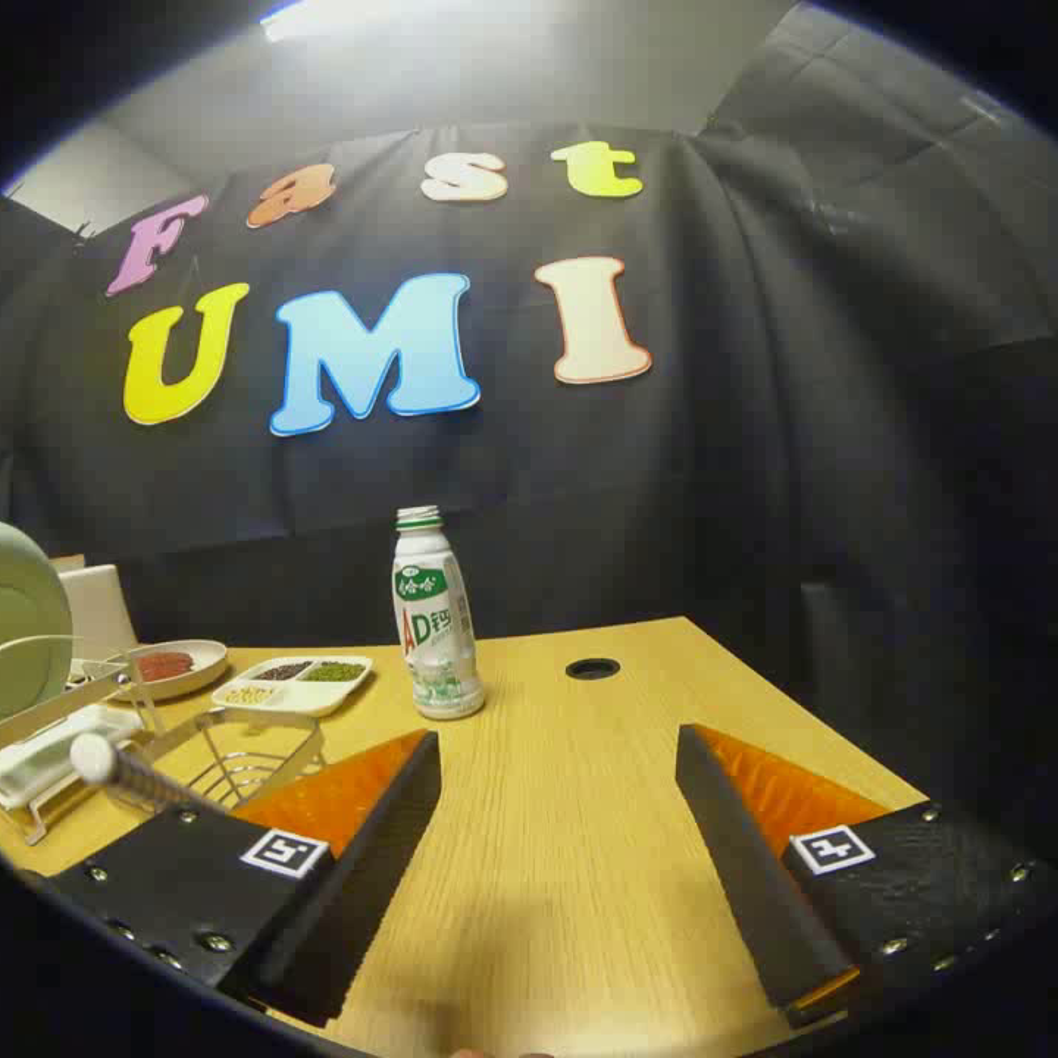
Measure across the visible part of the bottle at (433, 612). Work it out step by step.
Real size ≈ 6.0 cm
Endpoints: (395, 620), (469, 606)
Apparent size = √((469 - 395)² + (620 - 606)²) = 75 px
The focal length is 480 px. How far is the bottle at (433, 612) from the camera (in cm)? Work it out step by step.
Depth = focal length × real size / apparent size = 480 × 6.0 / 75 = 38.4 cm
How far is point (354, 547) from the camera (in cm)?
68.1
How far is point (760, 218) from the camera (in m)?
0.664
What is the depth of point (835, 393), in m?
0.610
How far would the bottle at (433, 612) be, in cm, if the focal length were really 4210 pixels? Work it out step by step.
Depth = focal length × real size / apparent size = 4210 × 6.0 / 75 = 336.8 cm
